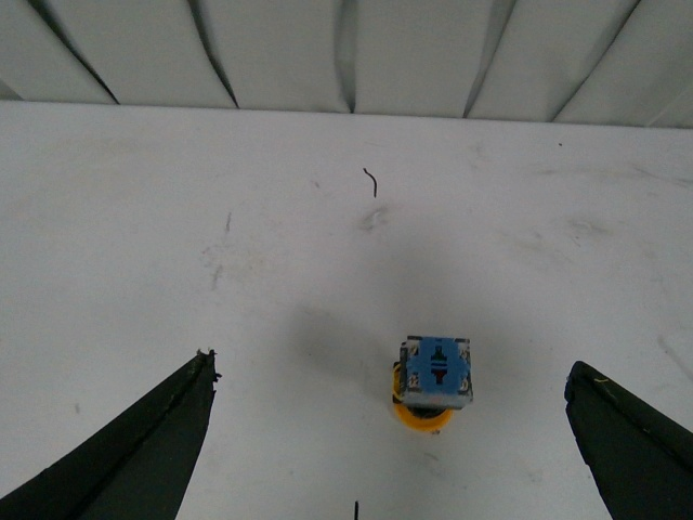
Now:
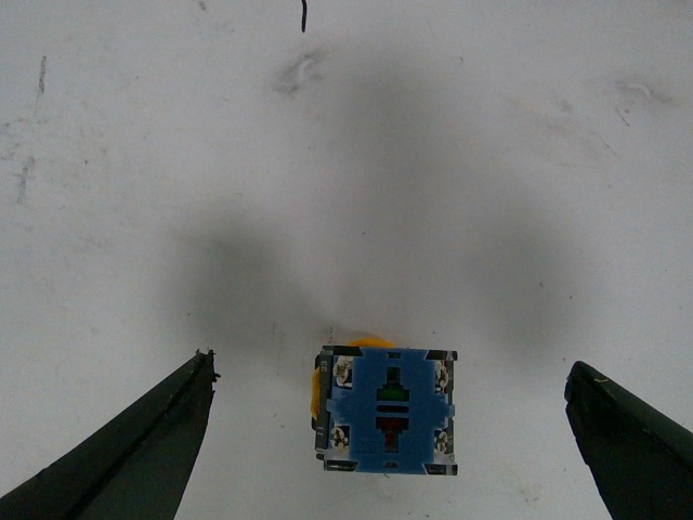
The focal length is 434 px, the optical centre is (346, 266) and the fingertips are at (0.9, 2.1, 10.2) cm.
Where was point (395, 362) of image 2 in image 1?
[439, 343]
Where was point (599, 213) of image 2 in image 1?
[565, 297]
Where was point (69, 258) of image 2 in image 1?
[240, 321]
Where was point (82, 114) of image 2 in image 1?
[250, 242]
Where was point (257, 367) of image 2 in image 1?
[350, 387]
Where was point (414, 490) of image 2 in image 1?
[454, 469]
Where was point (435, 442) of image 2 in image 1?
[461, 381]
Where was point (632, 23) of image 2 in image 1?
[576, 188]
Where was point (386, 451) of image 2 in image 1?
[436, 383]
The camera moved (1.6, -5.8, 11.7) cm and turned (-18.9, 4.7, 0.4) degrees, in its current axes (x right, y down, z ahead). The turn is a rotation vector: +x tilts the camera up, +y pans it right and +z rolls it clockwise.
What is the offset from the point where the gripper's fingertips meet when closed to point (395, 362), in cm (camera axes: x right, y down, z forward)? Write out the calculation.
In image 1: (439, 343)
Lens distortion: small
Without the rotation = (439, 343) rotated by (18.9, -4.7, -0.4) degrees = (402, 198)
Shift in y = 198 − 362 = -164 px
Pixels from centre = 198 − 266 = -68 px
Depth = (focal length × move down − pixels from centre × move ahead) / shift = (434 × (-5.8) − (-68) × 11.7) / (-164) = (-2517.2 − (-795.6)) / (-164) = -1721.6 / (-164) = 10.5 cm
Right of the camera = (x − centre x) × depth / focal length = (395 − 346) × 10.5 / 434 = 1.2 cm
Down from the camera = (y − centre y) × depth / focal length = (362 − 266) × 10.5 / 434 = 2.3 cm
From the fingertips = (right, down, depth) − fingertips = (1.2, 2.3, 10.5) − (0.9, 2.1, 10.2) = (0.3, 0.2, 0.3) cm
Between the fingers? yes
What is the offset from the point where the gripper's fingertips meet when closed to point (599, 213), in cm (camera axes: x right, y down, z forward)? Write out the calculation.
In image 1: (565, 297)
Lens distortion: small
Without the rotation = (565, 297) rotated by (18.9, -4.7, -0.4) degrees = (528, 151)
Shift in x = 528 − 599 = -71 px
Pixels from centre = 528 − 346 = 182 px
Depth = (focal length × move right − pixels from centre × move ahead) / shift = (434 × 1.6 − 182 × 11.7) / (-71) = (694.4 − 2129.4) / (-71) = -1435 / (-71) = 20.2 cm
Right of the camera ≈ 11.9 cm
Down from the camera ≈ -2.5 cm
From the fingertips = (right, down, depth) − fingertips = (11.9, -2.5, 20.2) − (0.9, 2.1, 10.2) = (11.0, -4.6, 10.0) cm
Between the fingers? no
